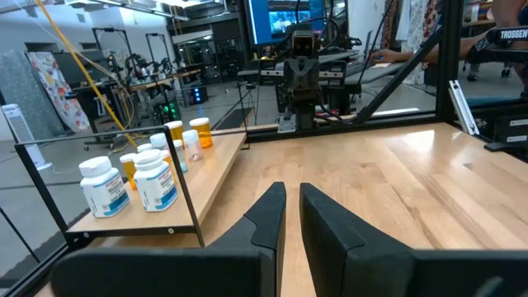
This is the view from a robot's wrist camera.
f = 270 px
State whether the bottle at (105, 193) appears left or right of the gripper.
Left
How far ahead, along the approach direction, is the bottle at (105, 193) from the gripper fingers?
242 mm
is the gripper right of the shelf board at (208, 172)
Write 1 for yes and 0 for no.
1
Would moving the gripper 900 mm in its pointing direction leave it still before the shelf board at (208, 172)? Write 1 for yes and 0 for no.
0
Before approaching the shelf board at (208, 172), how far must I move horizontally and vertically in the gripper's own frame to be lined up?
Left by 121 mm; down by 153 mm
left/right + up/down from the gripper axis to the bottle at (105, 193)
Left by 243 mm; down by 131 mm
